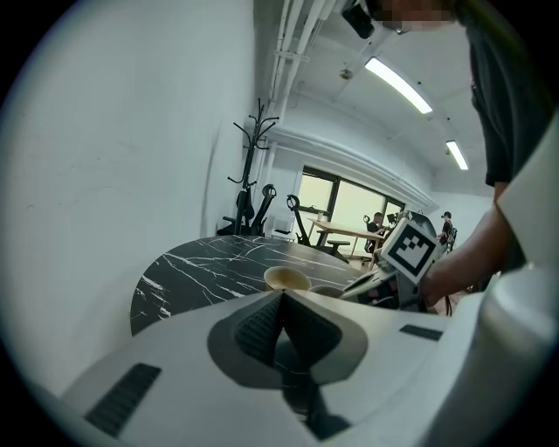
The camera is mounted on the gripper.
**Question:** In this image, which is closer: the spot at (240, 118) or the spot at (320, 112)?
**Answer:** the spot at (240, 118)

**Question:** In this picture, how far from the camera is the spot at (251, 176)? Round it.
**Answer:** approx. 2.1 meters

**Question:** What is the distance between the spot at (274, 215) and the spot at (240, 118), measured point to point? Round it.
**Answer:** approx. 1.7 meters

**Question:** Where along the depth axis is the spot at (278, 202), counting from the camera? Round it.
**Answer:** approx. 2.4 meters

